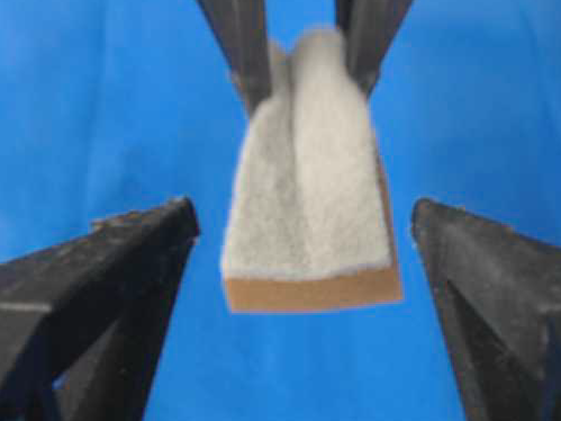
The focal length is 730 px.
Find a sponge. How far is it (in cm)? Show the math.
Location: (310, 235)
Endpoints: (235, 182), (380, 162)
Apparent size = sqrt((380 - 235)^2 + (182 - 162)^2) = 146 px
Actual size: about 4.9 cm
Distance = focal length * actual size / apparent size = 730 * 4.9 / 146 = 24.5 cm
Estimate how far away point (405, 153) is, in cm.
43.4
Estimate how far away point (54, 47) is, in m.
0.47
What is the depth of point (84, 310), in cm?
9.8
